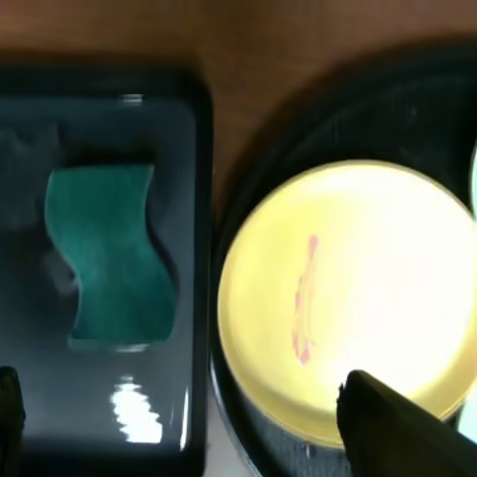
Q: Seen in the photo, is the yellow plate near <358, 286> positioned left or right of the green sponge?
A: right
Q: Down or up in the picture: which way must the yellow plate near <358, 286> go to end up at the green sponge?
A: up
